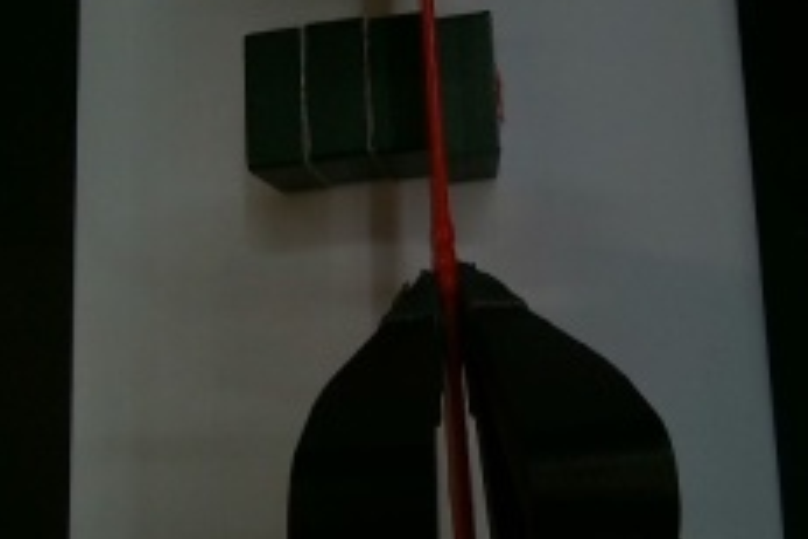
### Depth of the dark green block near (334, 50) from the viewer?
It's roughly 0.16 meters from the lens.

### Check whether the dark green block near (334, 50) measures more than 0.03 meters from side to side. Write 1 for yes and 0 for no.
0

